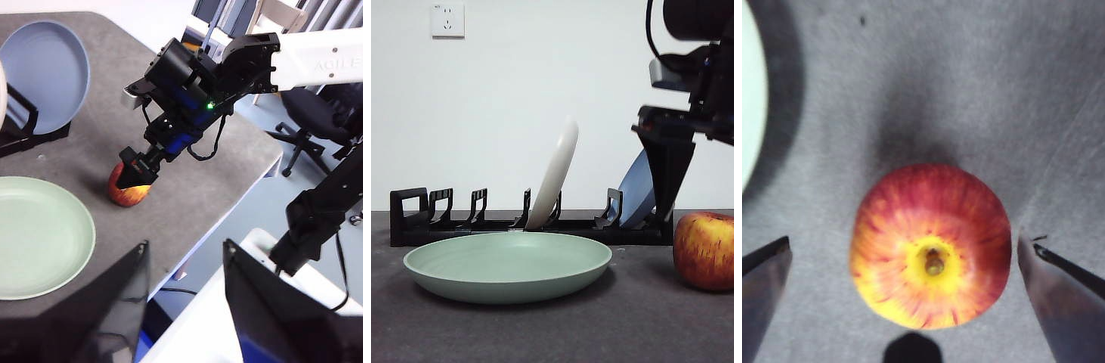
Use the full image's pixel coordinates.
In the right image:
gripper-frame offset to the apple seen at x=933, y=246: 0.4 inches to the right, then 0.1 inches up, then 0.2 inches back
